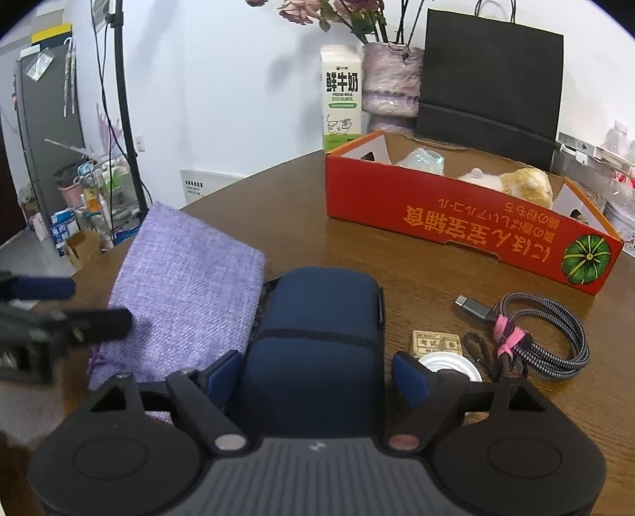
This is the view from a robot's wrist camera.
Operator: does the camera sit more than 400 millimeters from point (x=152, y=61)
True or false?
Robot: true
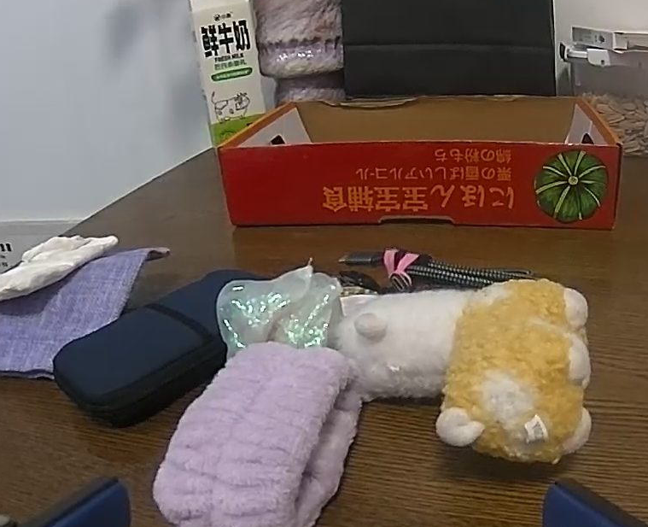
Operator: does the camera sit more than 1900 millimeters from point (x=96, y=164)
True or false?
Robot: false
